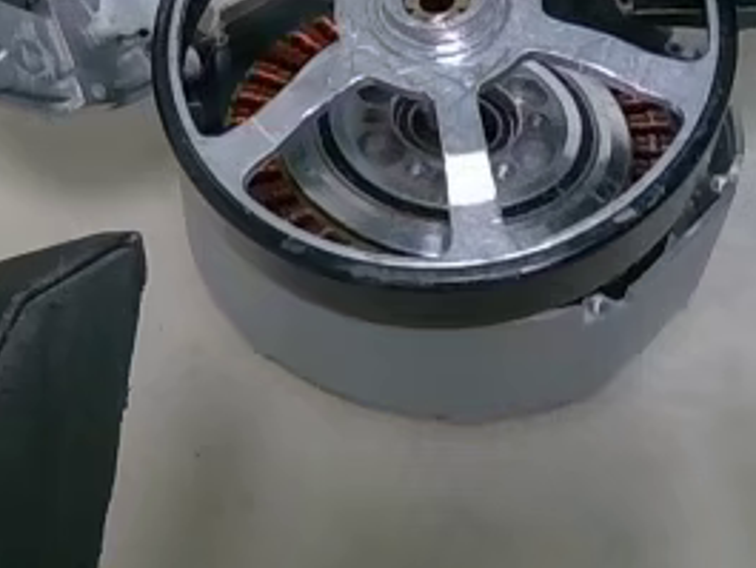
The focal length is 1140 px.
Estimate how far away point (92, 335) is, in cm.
9.0
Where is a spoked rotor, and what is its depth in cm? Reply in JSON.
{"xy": [449, 78], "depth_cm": 14.5}
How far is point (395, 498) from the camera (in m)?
0.161
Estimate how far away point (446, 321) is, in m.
0.145
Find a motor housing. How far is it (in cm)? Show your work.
Location: (435, 335)
Endpoints: (178, 162), (735, 69)
Size in the image = √((735 − 178)² + (162 − 69)²) = 565 px
Physical size ≈ 7.1 cm
Distance = focal length × physical size ÷ size in the image = 1140 × 7.1 ÷ 565 = 14.3 cm
